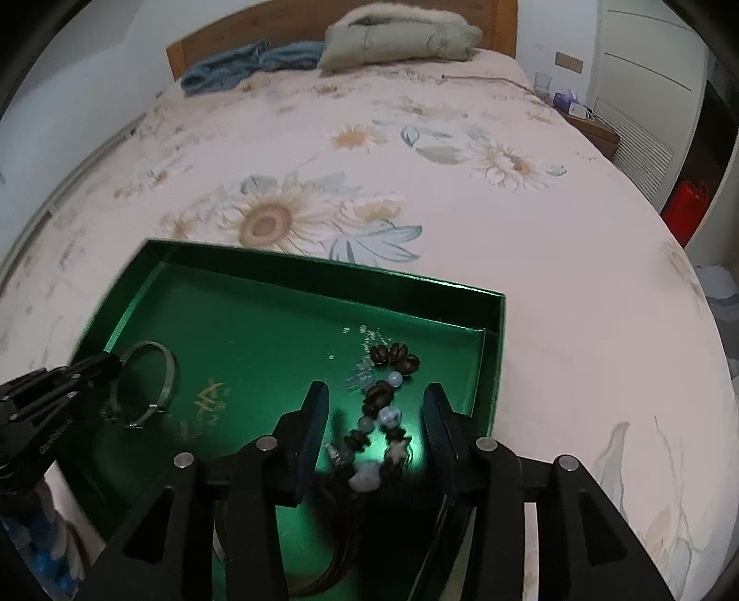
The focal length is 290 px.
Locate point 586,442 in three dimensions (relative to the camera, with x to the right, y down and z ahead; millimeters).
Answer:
(113, 68, 110)

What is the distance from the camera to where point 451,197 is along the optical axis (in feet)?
0.774

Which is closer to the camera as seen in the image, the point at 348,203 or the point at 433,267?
the point at 433,267

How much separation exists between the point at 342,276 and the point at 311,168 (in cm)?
19.4

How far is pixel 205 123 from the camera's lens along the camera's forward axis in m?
0.568

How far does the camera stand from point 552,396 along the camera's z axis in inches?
5.08

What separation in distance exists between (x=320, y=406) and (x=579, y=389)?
139 mm

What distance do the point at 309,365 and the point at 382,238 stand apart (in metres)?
0.107

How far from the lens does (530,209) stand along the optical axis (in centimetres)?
22.6

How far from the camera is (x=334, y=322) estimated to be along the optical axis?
0.553ft

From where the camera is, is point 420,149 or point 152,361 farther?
point 420,149

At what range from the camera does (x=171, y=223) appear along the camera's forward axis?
0.839 feet

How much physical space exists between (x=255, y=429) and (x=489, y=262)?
0.601ft

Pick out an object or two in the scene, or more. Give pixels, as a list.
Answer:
- bedside table (587, 125)

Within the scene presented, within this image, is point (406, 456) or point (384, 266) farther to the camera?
point (384, 266)

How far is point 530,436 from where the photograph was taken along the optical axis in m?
0.119

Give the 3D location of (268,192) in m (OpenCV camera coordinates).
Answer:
(-0.111, -0.127, 0.260)

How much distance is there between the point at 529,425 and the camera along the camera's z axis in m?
0.123
